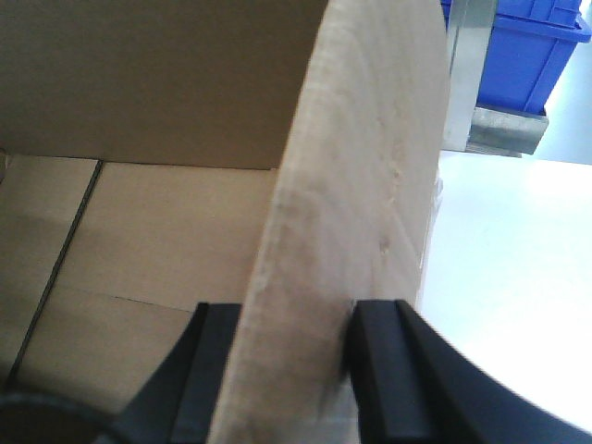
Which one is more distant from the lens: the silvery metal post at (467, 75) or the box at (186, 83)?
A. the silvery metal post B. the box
A.
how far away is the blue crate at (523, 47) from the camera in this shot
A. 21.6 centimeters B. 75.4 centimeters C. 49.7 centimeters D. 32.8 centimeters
B.
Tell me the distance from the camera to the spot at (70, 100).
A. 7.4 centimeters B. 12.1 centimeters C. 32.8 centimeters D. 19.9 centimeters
C.
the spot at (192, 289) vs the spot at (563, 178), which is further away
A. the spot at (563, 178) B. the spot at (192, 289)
A.
